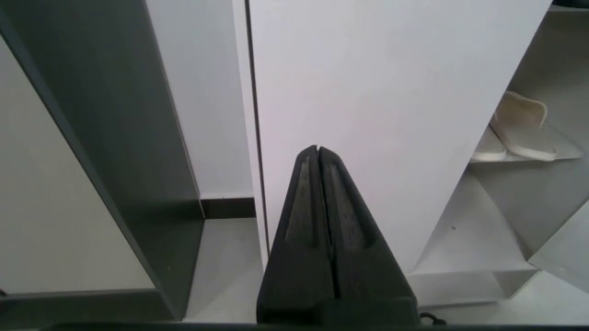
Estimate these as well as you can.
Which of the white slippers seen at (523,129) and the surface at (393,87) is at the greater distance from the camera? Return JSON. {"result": "white slippers seen at (523,129)"}
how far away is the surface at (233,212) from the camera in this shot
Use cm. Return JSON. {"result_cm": 74.6}
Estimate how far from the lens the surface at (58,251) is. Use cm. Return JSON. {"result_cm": 40.4}
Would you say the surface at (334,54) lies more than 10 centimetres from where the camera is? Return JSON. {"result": true}
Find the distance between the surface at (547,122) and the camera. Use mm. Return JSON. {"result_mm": 479}
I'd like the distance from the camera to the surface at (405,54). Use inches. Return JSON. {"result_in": 9.6}
